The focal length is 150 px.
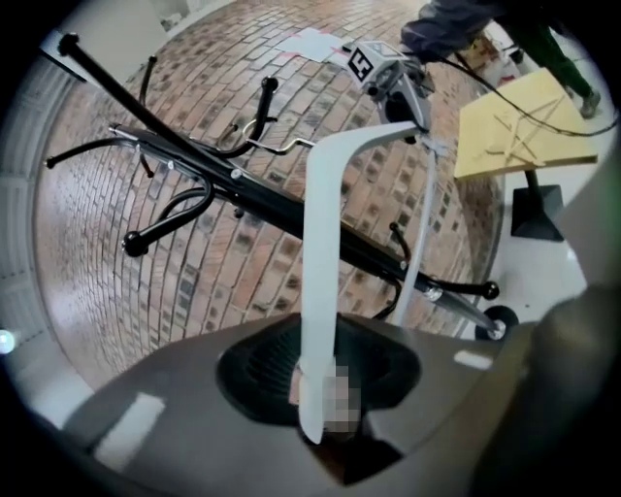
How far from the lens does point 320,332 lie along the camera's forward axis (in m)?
0.09

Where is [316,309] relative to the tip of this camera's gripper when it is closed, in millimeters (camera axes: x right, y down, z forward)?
(-5, -10, -17)

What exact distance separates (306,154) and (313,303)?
411mm

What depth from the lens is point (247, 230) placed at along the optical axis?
382 millimetres

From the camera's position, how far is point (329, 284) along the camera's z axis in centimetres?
9.5

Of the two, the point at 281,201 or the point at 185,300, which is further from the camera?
the point at 185,300

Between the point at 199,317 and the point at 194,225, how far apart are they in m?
0.31

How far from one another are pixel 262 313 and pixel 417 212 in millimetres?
635

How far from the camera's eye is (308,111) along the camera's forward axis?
359 millimetres

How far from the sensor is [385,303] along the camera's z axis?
48.3 cm

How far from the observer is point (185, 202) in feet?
1.12

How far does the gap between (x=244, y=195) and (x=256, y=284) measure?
31.3cm

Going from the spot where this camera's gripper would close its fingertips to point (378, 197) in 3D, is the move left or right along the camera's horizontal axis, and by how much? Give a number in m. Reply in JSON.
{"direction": "right", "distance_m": 0.202}

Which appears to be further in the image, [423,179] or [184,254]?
[423,179]

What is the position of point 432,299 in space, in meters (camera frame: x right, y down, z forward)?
(0.233, 0.108, 0.227)

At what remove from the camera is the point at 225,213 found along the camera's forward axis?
0.37 metres

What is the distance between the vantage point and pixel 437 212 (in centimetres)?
47.4

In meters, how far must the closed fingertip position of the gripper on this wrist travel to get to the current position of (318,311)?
0.02

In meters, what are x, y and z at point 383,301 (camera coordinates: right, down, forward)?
(0.259, 0.208, 0.480)

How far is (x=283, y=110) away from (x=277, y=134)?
93 mm

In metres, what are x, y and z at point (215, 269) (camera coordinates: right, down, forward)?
(-0.285, 0.074, 0.381)

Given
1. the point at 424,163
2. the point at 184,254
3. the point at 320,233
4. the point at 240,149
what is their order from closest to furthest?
the point at 320,233 → the point at 240,149 → the point at 184,254 → the point at 424,163

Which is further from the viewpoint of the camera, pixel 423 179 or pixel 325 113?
pixel 423 179

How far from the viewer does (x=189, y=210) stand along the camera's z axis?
11.1 cm

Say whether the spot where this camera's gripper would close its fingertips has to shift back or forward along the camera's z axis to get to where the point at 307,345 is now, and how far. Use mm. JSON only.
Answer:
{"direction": "back", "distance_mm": 19}

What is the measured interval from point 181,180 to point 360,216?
556mm

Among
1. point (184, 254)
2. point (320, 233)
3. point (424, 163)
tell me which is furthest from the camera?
point (424, 163)
